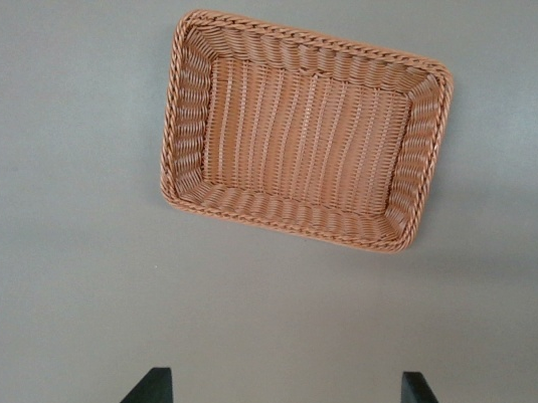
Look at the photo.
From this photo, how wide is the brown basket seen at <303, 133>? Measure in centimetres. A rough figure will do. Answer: Roughly 24cm.
